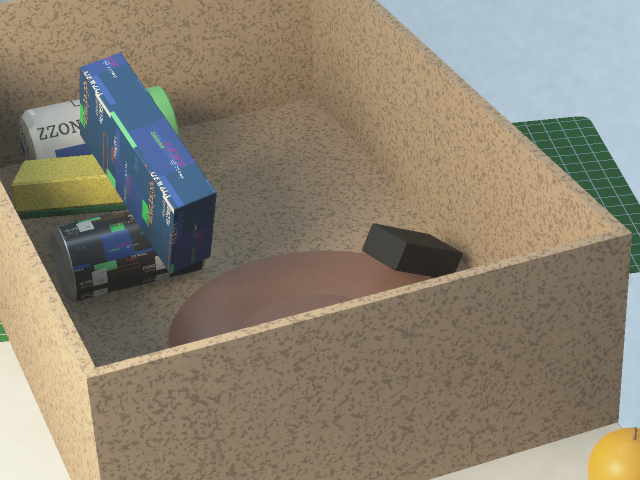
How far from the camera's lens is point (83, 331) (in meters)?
1.415

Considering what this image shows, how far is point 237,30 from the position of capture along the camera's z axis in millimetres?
1682

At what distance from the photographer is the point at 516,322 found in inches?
47.28

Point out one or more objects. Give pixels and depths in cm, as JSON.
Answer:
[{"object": "sponge", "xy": [63, 188], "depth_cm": 146.2}]

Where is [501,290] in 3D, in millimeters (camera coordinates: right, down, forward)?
(126, 35, 1181)

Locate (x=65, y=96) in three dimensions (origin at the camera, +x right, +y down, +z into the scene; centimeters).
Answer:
(-24.7, -13.9, 164.4)

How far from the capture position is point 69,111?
61.58 inches

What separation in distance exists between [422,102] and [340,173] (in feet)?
0.536

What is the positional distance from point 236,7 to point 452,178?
13.17 inches

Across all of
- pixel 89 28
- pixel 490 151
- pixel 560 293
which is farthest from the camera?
pixel 89 28

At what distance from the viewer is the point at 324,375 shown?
3.793 ft

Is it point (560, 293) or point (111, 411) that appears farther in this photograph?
point (560, 293)

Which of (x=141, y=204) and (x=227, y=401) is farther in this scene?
(x=141, y=204)

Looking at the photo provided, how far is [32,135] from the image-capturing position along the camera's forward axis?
5.079 feet

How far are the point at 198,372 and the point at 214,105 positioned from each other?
25.24 inches

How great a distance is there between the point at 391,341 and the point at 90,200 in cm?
40.3

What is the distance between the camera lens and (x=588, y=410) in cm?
127.4

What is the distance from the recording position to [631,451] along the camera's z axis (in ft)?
3.859
